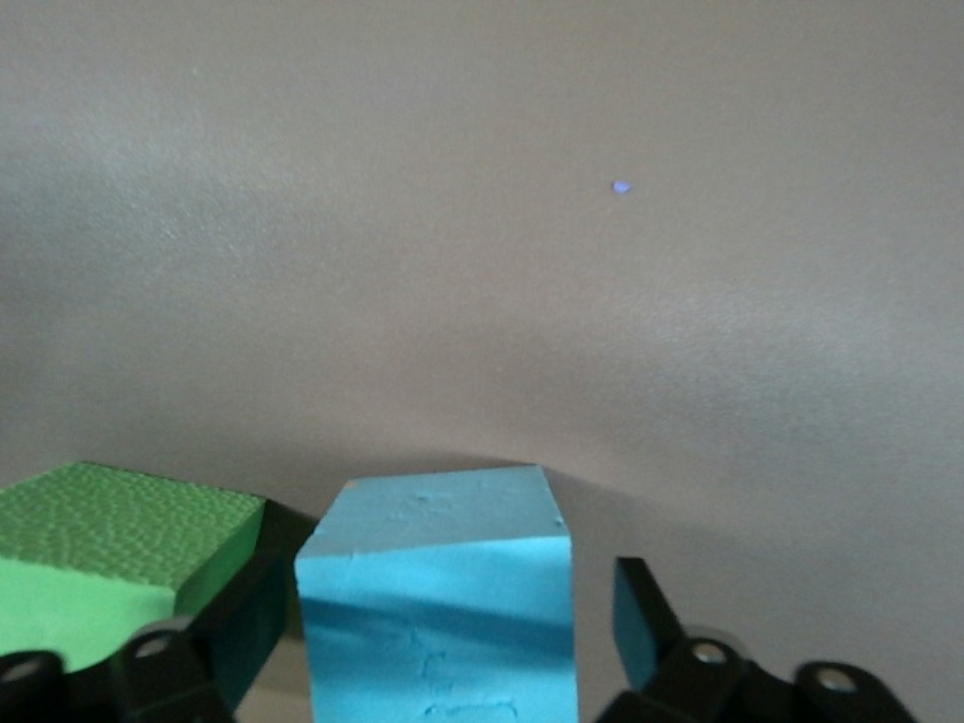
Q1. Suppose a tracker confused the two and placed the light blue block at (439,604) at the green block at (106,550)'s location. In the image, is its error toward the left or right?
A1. left

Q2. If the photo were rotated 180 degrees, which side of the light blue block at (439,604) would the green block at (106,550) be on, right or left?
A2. right

